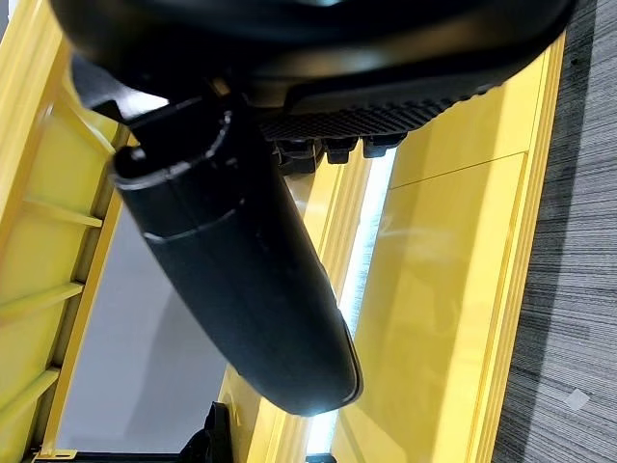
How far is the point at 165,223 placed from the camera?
6.2 centimetres

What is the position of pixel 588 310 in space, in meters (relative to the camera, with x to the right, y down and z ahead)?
(0.584, 0.149, 0.595)

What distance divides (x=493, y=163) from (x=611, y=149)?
0.835 feet

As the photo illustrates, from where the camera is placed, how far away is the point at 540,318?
66.4cm

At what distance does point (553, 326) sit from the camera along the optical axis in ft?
2.102

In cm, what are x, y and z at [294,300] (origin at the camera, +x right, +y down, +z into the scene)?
(-0.3, 1.6, 7.6)

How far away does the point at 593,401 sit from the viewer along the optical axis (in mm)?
547

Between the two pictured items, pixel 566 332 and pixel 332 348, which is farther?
pixel 566 332

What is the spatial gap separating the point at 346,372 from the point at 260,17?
0.098m

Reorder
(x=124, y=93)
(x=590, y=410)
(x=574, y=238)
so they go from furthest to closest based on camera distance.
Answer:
(x=574, y=238)
(x=590, y=410)
(x=124, y=93)

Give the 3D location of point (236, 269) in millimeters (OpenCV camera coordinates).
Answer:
(-17, 7, 69)

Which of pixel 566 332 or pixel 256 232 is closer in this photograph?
pixel 256 232

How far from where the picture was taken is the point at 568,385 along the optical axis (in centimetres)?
58.9

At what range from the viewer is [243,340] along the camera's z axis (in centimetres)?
8.0

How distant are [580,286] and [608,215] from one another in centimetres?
16.1

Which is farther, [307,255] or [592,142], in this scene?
[592,142]

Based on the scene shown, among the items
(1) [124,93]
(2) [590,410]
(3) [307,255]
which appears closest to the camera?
(1) [124,93]

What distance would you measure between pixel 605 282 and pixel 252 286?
31.73 inches

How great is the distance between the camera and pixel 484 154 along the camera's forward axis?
68.2 centimetres

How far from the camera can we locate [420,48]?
1.89 inches

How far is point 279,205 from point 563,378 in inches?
32.19

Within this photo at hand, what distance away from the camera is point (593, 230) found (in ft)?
2.043

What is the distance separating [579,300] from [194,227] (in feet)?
2.714
